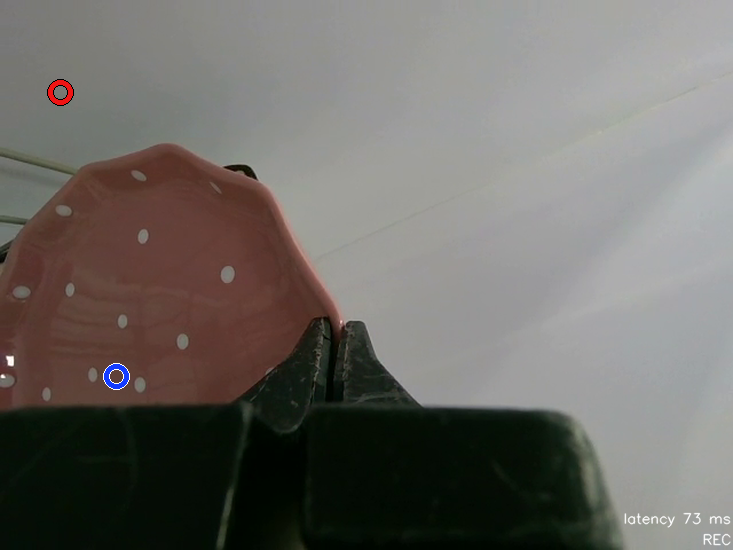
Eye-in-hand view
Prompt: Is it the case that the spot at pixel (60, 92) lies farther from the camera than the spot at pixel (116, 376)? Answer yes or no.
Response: yes

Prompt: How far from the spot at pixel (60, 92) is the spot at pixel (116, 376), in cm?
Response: 17.4 cm

